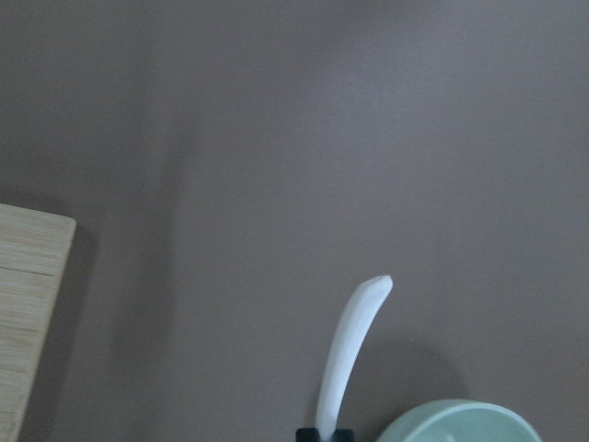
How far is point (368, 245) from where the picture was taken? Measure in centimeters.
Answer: 30.6 cm
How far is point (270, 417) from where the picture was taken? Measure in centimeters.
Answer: 27.9 cm
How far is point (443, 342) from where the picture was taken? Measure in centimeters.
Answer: 31.9 cm
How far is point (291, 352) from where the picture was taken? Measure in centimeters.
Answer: 28.6 cm
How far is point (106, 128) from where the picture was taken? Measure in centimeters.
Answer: 26.0 cm
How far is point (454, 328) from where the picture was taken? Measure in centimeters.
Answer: 32.2 cm
